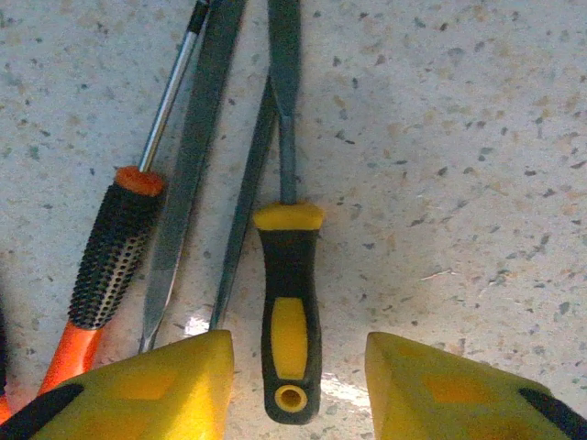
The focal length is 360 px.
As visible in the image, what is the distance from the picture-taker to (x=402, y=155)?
8.8 cm

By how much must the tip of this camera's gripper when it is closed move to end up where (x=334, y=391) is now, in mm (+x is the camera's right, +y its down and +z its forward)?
(11, 18, 14)

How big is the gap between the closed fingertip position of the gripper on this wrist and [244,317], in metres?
0.019

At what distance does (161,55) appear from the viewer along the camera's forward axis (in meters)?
0.087

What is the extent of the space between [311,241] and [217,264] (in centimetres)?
3.0

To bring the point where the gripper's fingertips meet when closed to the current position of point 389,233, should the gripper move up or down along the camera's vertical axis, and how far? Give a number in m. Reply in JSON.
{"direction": "up", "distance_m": 0.031}

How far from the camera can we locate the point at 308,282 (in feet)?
0.288

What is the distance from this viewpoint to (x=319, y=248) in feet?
0.314

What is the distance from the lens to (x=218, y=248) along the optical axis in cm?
9.9

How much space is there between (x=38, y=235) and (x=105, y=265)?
1.17 inches

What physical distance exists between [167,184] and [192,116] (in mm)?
19

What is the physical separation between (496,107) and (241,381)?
0.102 metres

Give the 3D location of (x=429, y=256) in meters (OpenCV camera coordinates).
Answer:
(0.036, 0.010, 0.093)

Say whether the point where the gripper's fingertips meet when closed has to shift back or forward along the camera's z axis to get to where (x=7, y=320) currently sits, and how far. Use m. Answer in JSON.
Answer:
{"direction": "forward", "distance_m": 0.018}

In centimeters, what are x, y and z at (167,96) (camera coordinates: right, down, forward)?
(-3.0, -3.0, 8.6)

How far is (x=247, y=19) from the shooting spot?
84mm

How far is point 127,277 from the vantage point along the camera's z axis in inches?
3.75

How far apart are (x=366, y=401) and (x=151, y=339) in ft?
0.218

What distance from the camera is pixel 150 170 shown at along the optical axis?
9.0 centimetres

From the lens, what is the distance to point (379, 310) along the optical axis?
0.323 ft

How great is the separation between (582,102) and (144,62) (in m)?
0.104

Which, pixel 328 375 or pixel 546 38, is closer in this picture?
pixel 546 38

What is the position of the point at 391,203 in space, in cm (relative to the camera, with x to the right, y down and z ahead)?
(2.5, -0.4, 9.1)

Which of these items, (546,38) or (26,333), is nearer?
(546,38)
